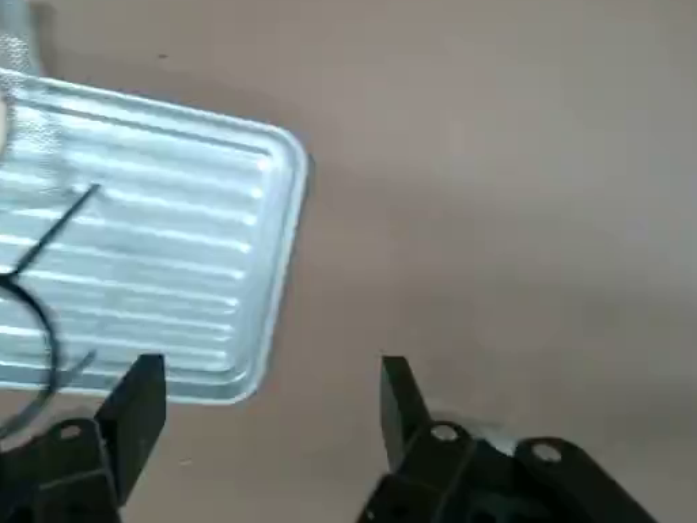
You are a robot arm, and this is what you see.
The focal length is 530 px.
Is the gripper's aim off the ribbed metal tray at pixel (171, 264) by no more than 40 mm? No.
Suppose you drive the end effector forward by 110 mm. Would you still come up short of the ribbed metal tray at pixel (171, 264)? Yes.
